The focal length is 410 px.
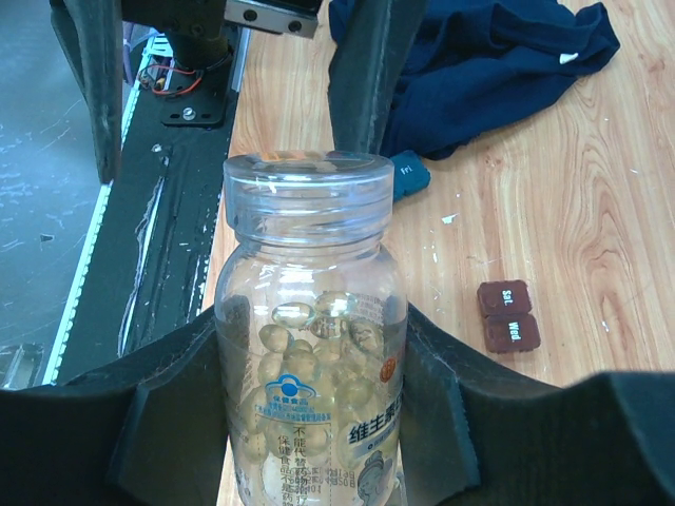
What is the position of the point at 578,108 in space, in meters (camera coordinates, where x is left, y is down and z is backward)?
(-0.259, -0.151, -0.432)

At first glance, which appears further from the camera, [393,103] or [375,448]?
[393,103]

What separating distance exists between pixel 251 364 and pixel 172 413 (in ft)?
0.06

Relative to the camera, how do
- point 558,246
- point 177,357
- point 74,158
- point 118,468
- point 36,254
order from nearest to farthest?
point 118,468 < point 177,357 < point 558,246 < point 36,254 < point 74,158

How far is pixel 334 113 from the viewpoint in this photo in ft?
0.57

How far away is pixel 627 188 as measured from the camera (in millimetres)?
393

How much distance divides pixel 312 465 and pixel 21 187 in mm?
482

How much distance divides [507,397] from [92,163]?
0.49 m

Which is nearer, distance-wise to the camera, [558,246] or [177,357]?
[177,357]

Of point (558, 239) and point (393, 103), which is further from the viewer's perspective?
point (393, 103)

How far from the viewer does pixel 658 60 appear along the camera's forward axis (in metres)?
0.45

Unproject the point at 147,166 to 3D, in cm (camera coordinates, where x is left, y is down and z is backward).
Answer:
(19.8, -8.9, -43.2)

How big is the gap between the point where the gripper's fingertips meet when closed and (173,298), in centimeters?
26.9

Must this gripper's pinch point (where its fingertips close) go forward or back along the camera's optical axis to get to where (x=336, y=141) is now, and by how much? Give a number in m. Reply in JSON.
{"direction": "forward", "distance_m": 0.020}

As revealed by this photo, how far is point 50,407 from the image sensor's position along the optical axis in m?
0.05

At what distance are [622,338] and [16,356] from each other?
52.6 cm

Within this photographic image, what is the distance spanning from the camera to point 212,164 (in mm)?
430

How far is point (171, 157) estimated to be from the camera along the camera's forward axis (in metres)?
0.43

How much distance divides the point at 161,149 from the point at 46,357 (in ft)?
0.75

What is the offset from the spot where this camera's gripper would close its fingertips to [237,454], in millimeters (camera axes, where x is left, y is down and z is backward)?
(19, 34, 43)

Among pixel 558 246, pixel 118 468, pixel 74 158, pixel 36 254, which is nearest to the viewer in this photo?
pixel 118 468

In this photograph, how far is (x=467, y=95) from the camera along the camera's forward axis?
0.38m

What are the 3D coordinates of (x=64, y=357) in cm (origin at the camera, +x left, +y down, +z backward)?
(23.9, 9.5, -35.9)

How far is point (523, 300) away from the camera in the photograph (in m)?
0.33

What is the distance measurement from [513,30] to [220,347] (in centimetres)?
41.5

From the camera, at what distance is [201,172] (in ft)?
1.40

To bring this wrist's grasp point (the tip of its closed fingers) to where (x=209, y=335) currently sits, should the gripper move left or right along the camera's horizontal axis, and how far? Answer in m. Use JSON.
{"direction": "left", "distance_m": 0.025}
